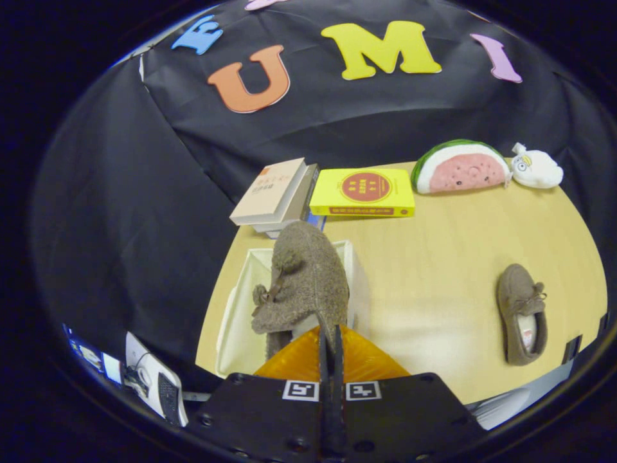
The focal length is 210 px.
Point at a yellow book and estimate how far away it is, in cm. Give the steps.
Location: (355, 191)
Endpoints: (314, 191), (413, 192)
Apparent size = sqrt((413 - 314)^2 + (192 - 191)^2) = 99 px
True size: about 26.8 cm
Depth = focal length * true size / apparent size = 210 * 26.8 / 99 = 56.8 cm
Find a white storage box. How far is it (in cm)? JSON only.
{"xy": [240, 344], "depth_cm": 25.6}
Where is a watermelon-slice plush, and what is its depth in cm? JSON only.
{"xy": [463, 164], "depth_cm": 45.0}
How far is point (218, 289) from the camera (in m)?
0.489
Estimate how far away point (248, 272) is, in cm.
34.3
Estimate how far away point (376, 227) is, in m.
0.515
